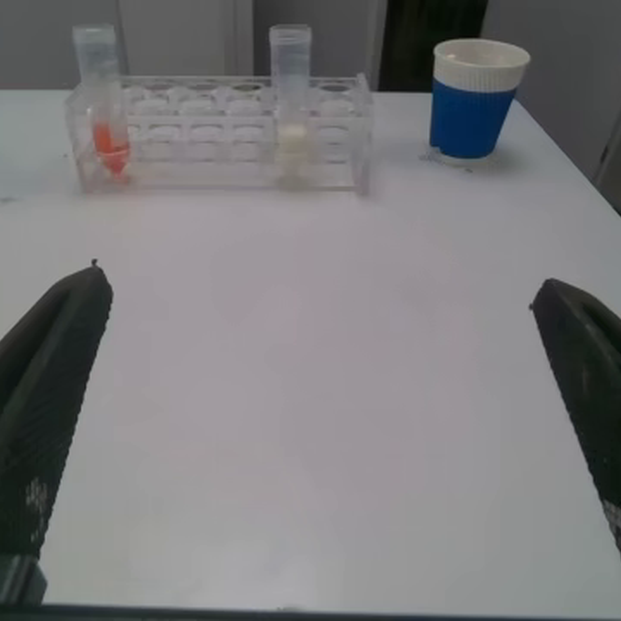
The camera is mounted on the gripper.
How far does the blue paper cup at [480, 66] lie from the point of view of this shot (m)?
0.442 m

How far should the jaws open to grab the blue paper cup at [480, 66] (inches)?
2.4 in

